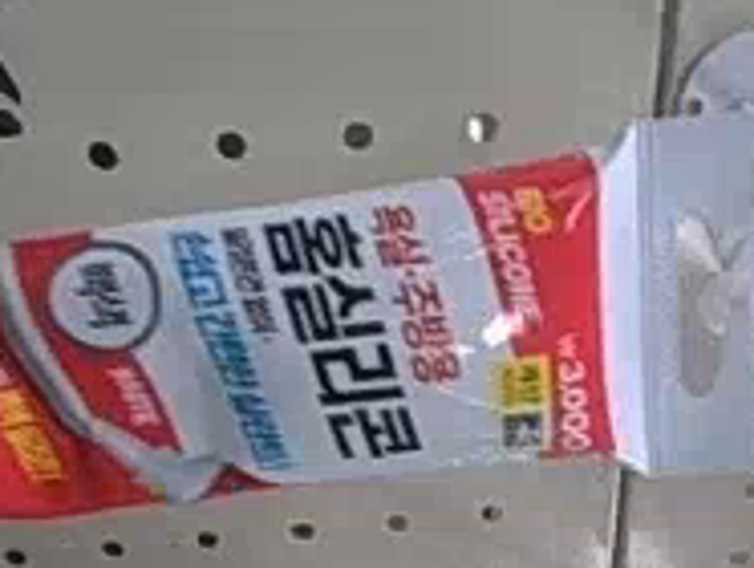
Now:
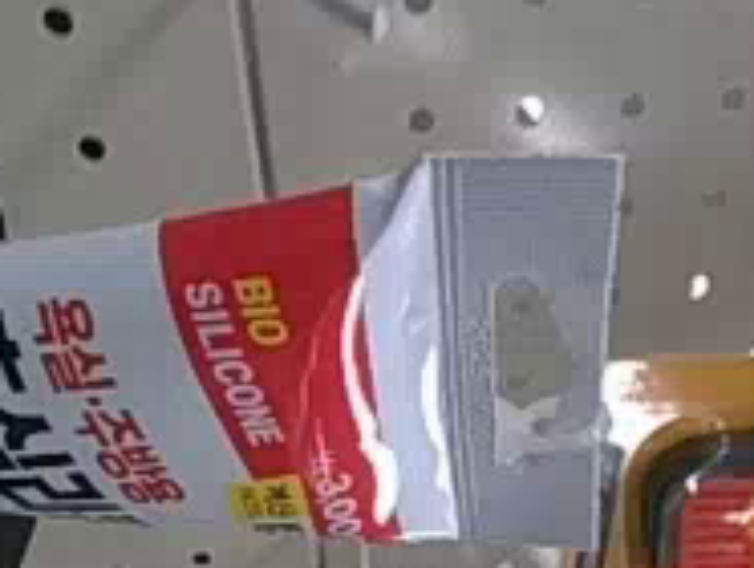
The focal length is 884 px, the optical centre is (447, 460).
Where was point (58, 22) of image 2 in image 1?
hidden
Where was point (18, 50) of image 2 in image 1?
hidden
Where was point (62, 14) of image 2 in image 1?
hidden
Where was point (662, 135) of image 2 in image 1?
out of view
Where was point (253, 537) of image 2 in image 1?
out of view
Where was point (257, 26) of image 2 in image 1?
hidden
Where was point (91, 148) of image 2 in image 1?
hidden
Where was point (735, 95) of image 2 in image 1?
out of view
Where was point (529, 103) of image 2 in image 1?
out of view
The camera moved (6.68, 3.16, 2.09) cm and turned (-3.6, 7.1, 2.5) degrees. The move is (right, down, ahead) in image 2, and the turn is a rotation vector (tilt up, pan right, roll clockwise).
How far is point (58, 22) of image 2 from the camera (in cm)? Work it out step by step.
Match in image 1: hidden, so can't triangulate
Estimated depth ≈ 19.5 cm
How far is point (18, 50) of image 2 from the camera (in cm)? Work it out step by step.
Match in image 1: hidden, so can't triangulate
Estimated depth ≈ 19.7 cm
